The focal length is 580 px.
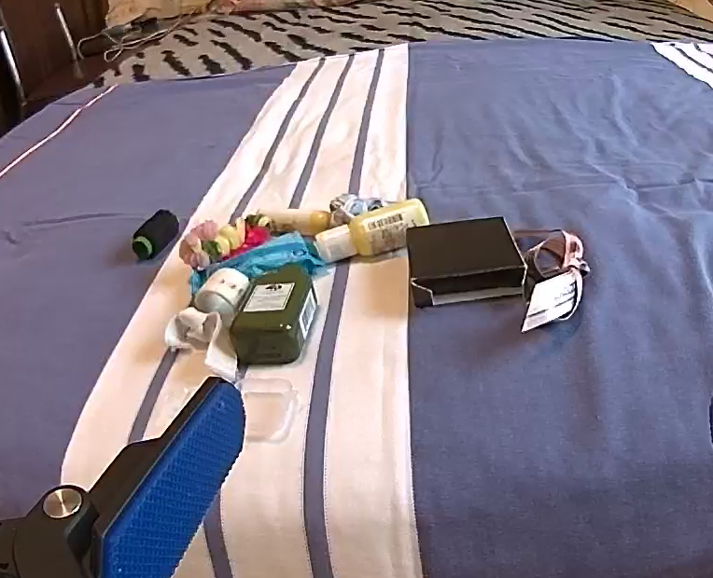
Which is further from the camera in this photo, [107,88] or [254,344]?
[107,88]

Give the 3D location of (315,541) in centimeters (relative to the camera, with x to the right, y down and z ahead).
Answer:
(-2.3, 11.8, 25.2)

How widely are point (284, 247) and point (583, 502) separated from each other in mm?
262

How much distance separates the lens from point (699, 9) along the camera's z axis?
3.864 feet

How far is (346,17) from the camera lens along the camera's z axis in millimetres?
1348

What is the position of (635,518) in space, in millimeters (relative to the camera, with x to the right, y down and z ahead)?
(123, 111, 229)

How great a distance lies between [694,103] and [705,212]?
31.7 cm

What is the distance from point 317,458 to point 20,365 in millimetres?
245

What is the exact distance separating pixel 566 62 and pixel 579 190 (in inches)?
17.67

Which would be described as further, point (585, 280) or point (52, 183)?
point (52, 183)

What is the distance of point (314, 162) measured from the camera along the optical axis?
57.8 centimetres

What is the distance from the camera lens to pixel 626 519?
0.230 meters

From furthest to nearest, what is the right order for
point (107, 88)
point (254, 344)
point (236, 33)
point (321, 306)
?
point (236, 33) > point (107, 88) > point (321, 306) > point (254, 344)

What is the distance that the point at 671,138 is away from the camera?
53.9 centimetres

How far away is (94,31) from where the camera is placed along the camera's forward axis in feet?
6.371

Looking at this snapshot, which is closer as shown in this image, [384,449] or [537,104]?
[384,449]

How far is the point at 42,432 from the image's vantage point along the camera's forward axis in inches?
12.30

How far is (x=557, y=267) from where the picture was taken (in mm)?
340

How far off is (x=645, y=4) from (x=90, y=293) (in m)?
1.456

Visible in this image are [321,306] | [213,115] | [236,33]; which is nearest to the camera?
[321,306]

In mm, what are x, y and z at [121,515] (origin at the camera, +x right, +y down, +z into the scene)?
(-36, 34, 77)

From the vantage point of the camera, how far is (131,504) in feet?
0.261

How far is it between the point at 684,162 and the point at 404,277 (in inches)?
12.51
